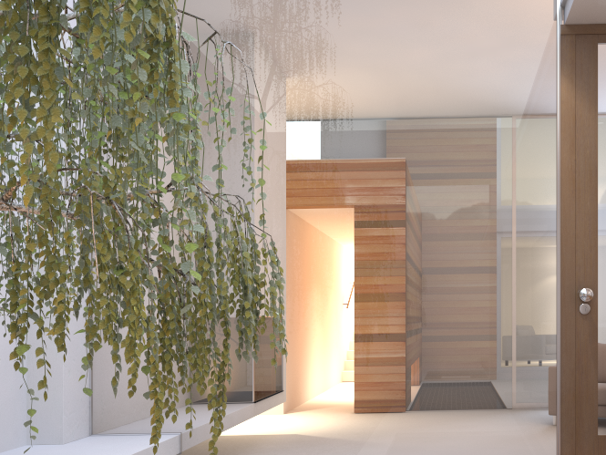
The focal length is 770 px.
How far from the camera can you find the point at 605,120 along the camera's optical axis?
4088 mm

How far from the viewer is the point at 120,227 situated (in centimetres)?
193

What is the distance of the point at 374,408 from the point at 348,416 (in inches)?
5.9

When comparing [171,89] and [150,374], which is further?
[150,374]

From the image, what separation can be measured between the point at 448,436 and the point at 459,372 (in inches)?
14.0

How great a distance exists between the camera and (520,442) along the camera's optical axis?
396 cm

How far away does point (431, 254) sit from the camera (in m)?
4.18

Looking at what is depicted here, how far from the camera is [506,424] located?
3989mm

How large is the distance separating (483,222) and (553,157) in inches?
20.7

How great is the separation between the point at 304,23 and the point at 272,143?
685 millimetres

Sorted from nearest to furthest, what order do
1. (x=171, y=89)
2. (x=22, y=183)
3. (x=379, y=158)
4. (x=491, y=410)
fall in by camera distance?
(x=22, y=183) → (x=171, y=89) → (x=491, y=410) → (x=379, y=158)

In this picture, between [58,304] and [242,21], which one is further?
[242,21]

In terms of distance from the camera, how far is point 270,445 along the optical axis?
4228 mm

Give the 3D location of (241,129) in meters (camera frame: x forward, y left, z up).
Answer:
(4.47, 0.34, 0.53)

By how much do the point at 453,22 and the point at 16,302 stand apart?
3.08 m

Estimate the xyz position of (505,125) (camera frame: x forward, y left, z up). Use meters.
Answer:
(4.19, -1.09, 0.57)

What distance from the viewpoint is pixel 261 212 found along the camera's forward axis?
14.4 feet

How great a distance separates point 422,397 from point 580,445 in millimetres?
918

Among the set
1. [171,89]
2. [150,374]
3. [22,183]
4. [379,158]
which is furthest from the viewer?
[379,158]

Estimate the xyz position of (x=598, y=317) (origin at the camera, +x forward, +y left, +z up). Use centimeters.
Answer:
(397, -161, -48)

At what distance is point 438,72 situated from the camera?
14.1 ft

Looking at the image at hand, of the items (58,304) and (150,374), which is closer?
(58,304)

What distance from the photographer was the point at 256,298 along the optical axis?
93.0 inches
